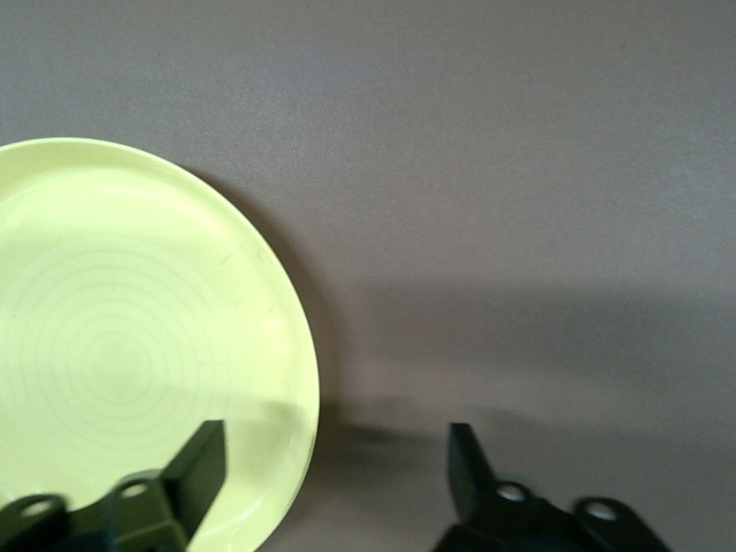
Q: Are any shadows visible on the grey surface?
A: Yes, there are shadows.
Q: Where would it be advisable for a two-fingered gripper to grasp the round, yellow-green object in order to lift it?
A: By its raised rim
Q: How far into the scene is the spot at (327, 408), counting from the camera in mm?
A: 181
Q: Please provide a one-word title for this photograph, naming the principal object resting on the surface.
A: Plate
Q: how about the spot at (354, 39), is it farther than 400 millimetres from the camera
(yes/no)
A: no
Q: is the yellow plate at (125, 345) closer than 300 millimetres to the camera
(yes/no)
A: yes
